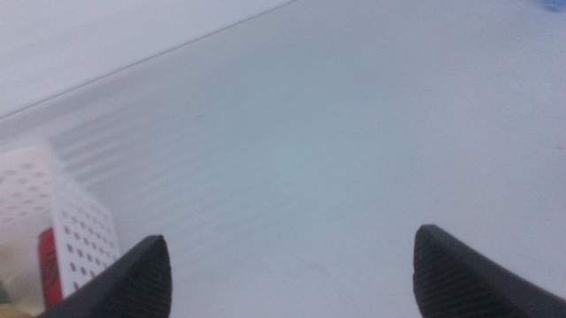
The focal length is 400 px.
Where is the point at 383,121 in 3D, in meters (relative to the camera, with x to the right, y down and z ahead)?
(0.120, -0.044, 0.482)

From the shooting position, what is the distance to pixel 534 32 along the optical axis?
51.3 centimetres

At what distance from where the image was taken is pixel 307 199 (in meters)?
0.45

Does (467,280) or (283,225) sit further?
(283,225)

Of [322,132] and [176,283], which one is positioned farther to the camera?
[322,132]

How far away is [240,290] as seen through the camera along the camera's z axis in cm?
40.9

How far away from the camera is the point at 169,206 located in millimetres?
464

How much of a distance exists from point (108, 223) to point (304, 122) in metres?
0.25

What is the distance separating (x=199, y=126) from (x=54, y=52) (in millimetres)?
196

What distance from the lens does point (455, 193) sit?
0.43 metres

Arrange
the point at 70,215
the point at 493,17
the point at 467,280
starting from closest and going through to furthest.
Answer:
1. the point at 467,280
2. the point at 70,215
3. the point at 493,17

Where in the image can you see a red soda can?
(49, 265)

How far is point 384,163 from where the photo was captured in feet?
1.49

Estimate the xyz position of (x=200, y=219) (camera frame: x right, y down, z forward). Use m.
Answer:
(-0.093, 0.069, 0.451)

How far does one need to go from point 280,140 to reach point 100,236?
0.22 meters

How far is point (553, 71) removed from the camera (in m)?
0.48

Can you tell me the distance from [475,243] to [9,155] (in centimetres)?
43.1

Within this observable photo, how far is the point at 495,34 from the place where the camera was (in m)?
0.52
